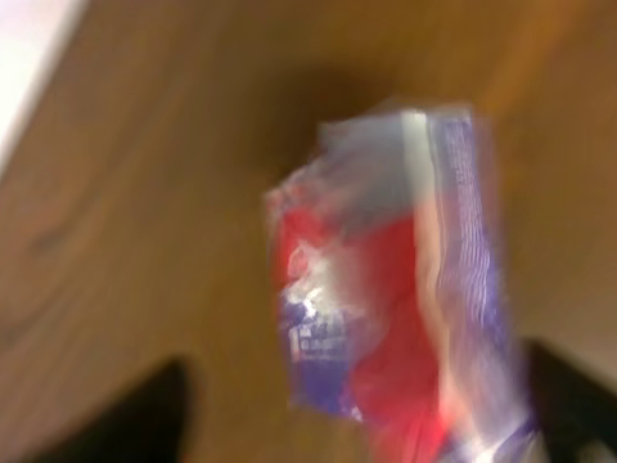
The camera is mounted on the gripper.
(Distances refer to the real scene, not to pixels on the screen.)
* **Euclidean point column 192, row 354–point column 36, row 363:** 14 cm.
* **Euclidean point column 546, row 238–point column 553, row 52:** 11 cm.
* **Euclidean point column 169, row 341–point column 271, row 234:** 11 cm.
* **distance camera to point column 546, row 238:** 22 cm.
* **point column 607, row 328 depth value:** 20 cm.
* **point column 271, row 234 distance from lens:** 28 cm.
